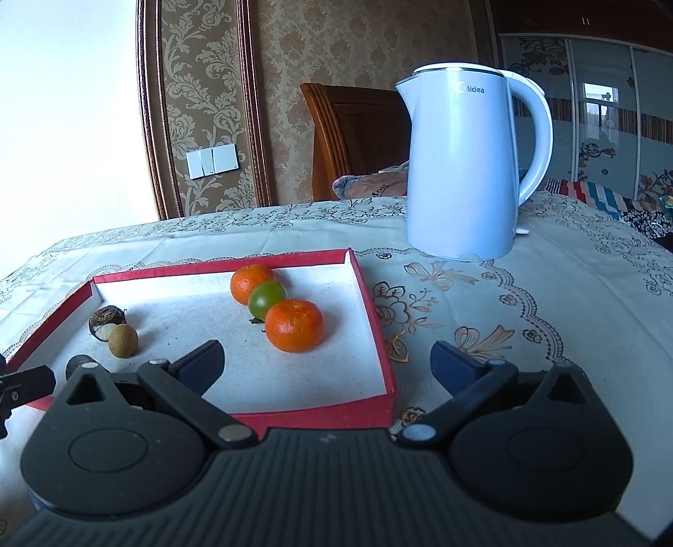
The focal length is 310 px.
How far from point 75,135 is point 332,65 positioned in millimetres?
1083

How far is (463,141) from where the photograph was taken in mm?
307

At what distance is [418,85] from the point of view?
314 millimetres

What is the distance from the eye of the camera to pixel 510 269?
0.311 m

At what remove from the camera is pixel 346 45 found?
3.988 feet

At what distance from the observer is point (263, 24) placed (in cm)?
93.6

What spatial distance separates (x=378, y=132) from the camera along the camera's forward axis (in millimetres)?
1333

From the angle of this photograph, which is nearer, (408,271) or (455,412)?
(455,412)

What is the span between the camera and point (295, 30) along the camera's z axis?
3.383ft

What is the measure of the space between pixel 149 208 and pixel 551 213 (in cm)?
106.8

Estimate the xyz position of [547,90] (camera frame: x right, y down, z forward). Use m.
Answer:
(2.361, -1.872, 2.309)

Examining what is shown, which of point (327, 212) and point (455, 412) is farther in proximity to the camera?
point (327, 212)

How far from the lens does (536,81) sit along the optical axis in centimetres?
237.2

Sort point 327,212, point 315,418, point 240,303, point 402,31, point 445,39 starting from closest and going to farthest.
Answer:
point 315,418 → point 240,303 → point 327,212 → point 402,31 → point 445,39

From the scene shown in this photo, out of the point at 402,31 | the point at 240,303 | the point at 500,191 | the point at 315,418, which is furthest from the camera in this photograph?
the point at 402,31

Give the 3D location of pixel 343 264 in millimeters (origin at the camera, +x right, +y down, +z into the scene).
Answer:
(18, -2, 313)

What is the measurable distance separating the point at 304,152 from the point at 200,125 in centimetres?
47.5

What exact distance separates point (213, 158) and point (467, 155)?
859 mm

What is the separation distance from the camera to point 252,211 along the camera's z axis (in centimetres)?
61.5

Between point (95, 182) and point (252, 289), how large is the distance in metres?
0.865

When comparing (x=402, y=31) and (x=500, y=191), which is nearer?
(x=500, y=191)

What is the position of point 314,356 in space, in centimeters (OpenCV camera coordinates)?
(-0.8, 6.6, 22.2)

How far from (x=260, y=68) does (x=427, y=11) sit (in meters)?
1.449
